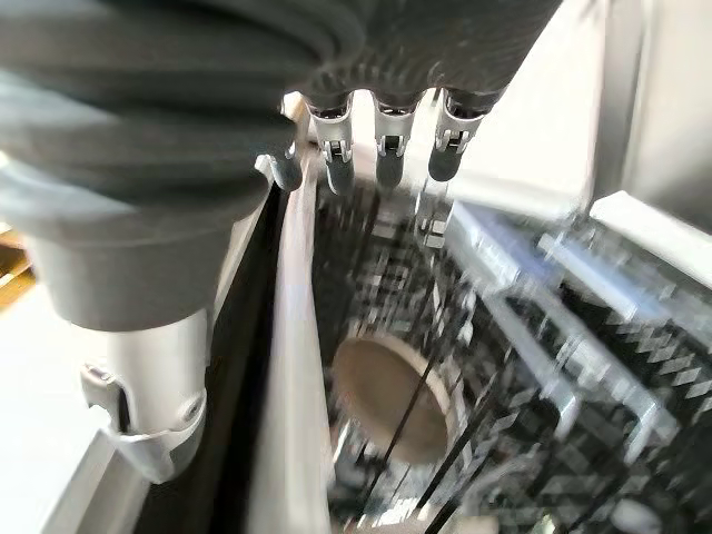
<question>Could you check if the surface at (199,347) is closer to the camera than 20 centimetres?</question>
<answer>Yes.</answer>
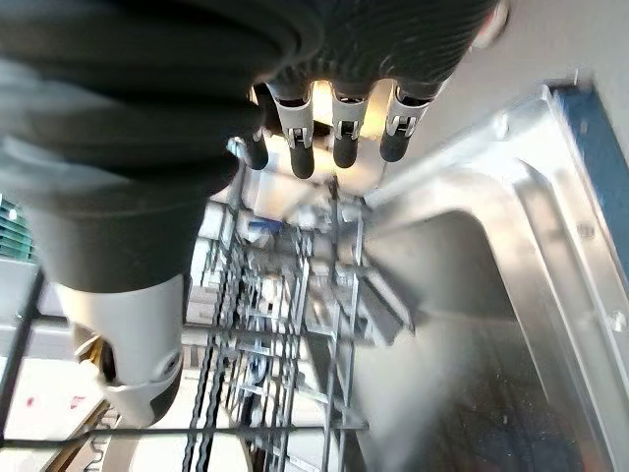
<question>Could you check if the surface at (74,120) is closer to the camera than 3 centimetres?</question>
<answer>No.</answer>
